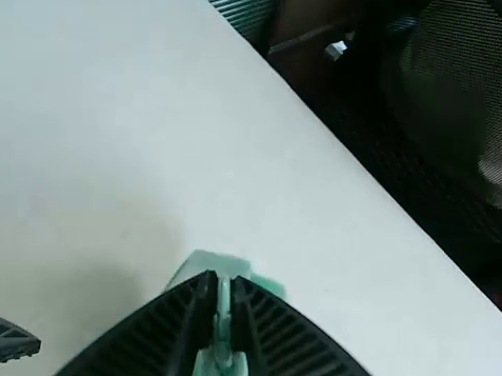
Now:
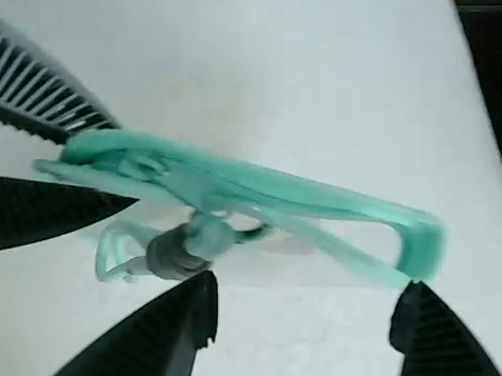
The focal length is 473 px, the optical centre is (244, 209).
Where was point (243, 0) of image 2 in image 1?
[75, 113]
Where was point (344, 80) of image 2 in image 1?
[199, 146]
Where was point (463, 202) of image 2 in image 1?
[352, 208]
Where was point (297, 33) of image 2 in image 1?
[138, 122]
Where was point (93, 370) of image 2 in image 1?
on the gripper
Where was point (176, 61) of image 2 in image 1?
[25, 192]
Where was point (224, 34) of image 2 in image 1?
[67, 149]
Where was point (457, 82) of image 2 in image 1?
[303, 108]
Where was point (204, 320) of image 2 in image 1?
on the gripper
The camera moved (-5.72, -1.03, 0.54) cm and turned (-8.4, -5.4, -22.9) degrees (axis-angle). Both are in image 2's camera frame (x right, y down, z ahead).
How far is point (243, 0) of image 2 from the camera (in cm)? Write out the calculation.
In image 1: (75, 113)
Lens distortion: small
Without the rotation = (75, 113) rotated by (8.4, 5.4, 22.9) degrees = (181, -9)
Disparity in x = 181 - 243 = -62 px
Pixels from centre = 181 - 244 = -63 px
Depth = (focal length × move right - pixels from centre × move ahead) / disparity = (473 × (-5.72) - (-63) × 0.54) / (-62) = (-2705.56 - (-34.02)) / (-62) = -2671.54 / (-62) = 43.1 cm
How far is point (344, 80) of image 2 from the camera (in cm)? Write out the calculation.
In image 1: (199, 146)
Lens distortion: small
Without the rotation = (199, 146) rotated by (8.4, 5.4, 22.9) degrees = (285, 71)
Disparity in x = 285 - 344 = -59 px
Pixels from centre = 285 - 244 = 41 px
Depth = (focal length × move right - pixels from centre × move ahead) / disparity = (473 × (-5.72) - 41 × 0.54) / (-59) = (-2705.56 - 22.14) / (-59) = -2727.7 / (-59) = 46.2 cm
